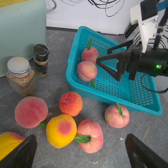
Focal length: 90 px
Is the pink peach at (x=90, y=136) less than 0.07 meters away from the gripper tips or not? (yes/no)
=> No
